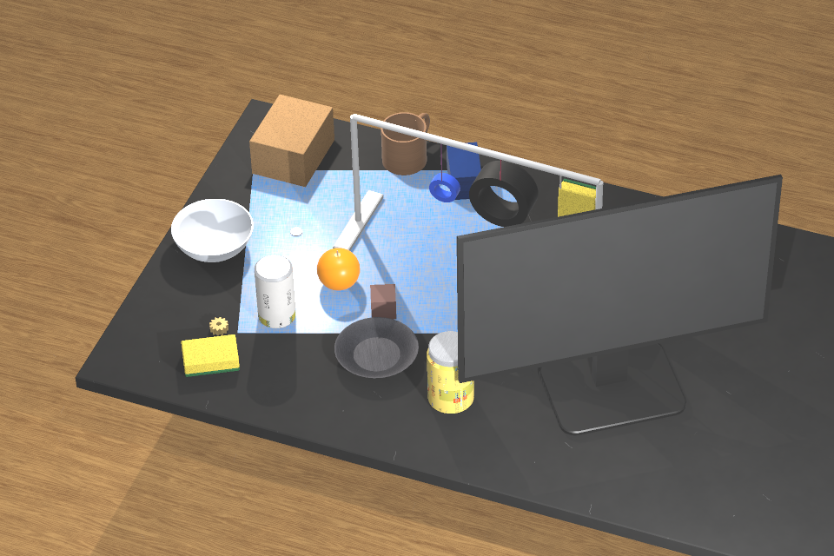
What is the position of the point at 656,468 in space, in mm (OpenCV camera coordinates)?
(394, 314, 4390)

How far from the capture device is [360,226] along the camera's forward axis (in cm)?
479.5

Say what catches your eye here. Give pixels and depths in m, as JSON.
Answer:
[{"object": "can", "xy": [274, 291], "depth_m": 4.564}, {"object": "sponge", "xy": [210, 355], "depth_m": 4.550}]

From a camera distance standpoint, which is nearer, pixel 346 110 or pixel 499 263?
pixel 499 263

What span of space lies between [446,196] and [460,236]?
1.693 ft

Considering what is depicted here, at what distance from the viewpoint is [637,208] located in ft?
13.851

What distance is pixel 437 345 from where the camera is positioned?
14.497 ft

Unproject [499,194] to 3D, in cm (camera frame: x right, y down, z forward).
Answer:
(15.2, -15.3, 486.5)

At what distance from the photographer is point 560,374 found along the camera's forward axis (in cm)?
453.0

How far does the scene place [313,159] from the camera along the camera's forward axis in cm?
488.8

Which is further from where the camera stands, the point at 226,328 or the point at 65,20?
the point at 65,20

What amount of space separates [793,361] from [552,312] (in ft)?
1.584

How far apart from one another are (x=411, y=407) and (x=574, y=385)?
11.00 inches

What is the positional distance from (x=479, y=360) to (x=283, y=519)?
3.050ft

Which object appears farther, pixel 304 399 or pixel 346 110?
pixel 346 110

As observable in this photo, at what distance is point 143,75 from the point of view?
6111 millimetres

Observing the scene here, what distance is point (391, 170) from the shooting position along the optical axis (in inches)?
193.23

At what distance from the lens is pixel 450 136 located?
19.492 feet
